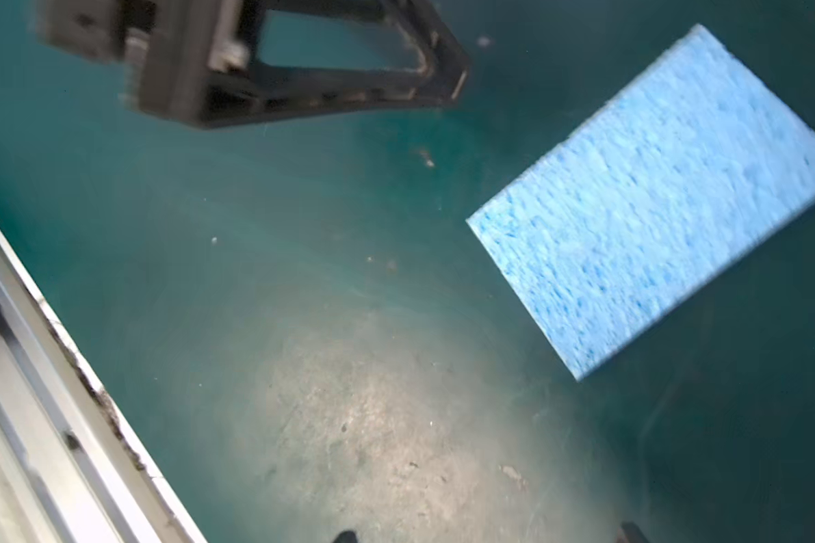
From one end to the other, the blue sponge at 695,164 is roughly 130 millimetres.
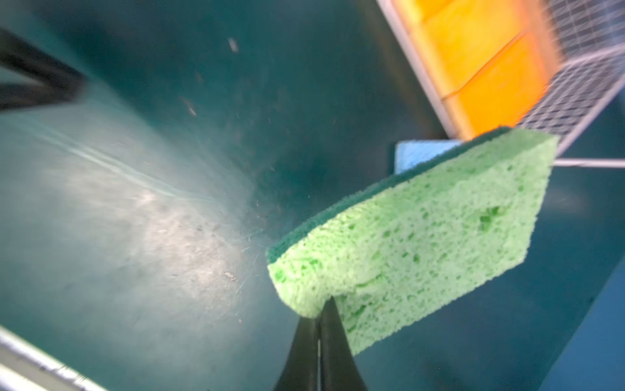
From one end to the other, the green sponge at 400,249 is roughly 112 millimetres.
